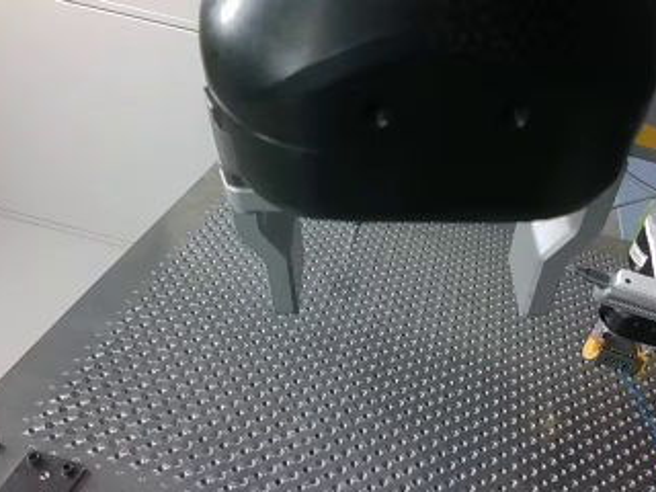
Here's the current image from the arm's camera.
Find the distance between point (13,138) and the camera. Use a full sentence. -> The depth of point (13,138) is 1.877 metres.
Work out how far point (162,220) is from the camera's viewpoint. Use a full sentence. -> By my estimate, point (162,220) is 0.865 metres from the camera.
For this image, is the camera closer to point (310,230) or not, when compared with point (134,234)? -> Yes
What's the camera's distance to point (234,240)? Use a full sentence. -> The camera is separated from point (234,240) by 0.849 metres.
Ranking point (431,265) and point (587,449) by distance from the camera, which comes out farther? Use a full sentence. -> Of point (431,265) and point (587,449), the one farther from the camera is point (431,265).
Report the point-to-point distance between point (162,220) and point (134,234). Use a full sentence. -> Between point (162,220) and point (134,234), the distance is 1.142 metres.
